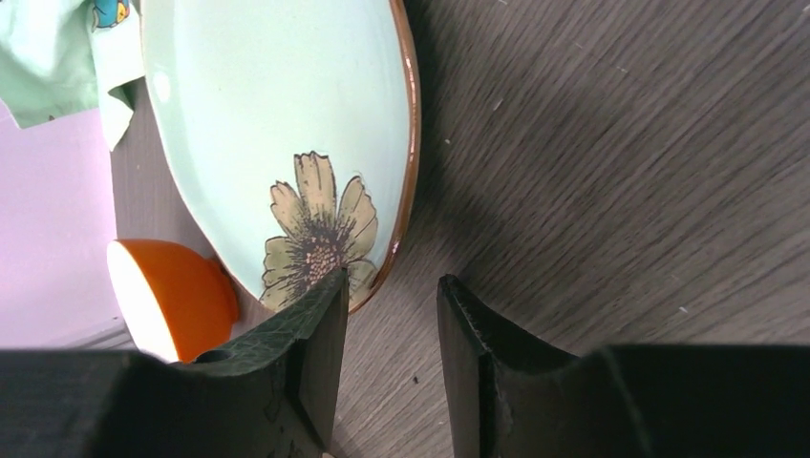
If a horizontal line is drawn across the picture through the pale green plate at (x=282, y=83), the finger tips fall below it.
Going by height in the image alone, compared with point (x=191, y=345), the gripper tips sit higher.
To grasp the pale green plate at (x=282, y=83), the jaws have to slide left.
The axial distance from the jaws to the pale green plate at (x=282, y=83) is 8.0 centimetres.
